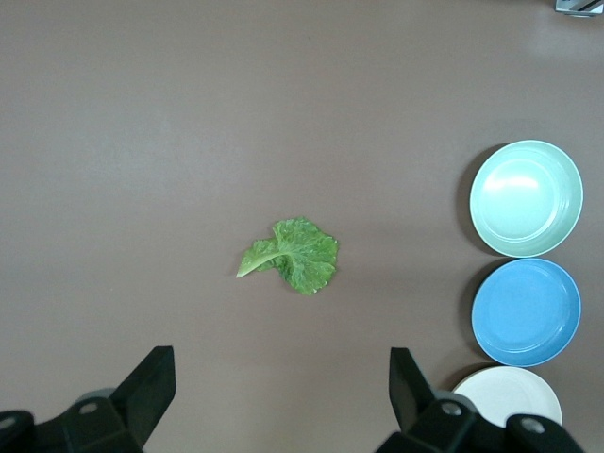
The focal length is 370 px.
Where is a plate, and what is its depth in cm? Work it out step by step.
Pixel: (527, 188)
Edge pixels: (526, 141), (526, 257)
Size in pixels = 257 - 141 = 116 px
True size ≈ 19.7 cm
Depth = focal length * true size / size in pixels = 370 * 19.7 / 116 = 62.8 cm
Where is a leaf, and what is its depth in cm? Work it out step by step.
Pixel: (300, 250)
Edge pixels: (253, 242), (335, 263)
Size in pixels = sqrt((335 - 253)^2 + (263 - 242)^2) = 85 px
True size ≈ 14.4 cm
Depth = focal length * true size / size in pixels = 370 * 14.4 / 85 = 62.7 cm
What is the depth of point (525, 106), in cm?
62.1
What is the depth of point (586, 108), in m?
0.627
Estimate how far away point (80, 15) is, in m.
0.566
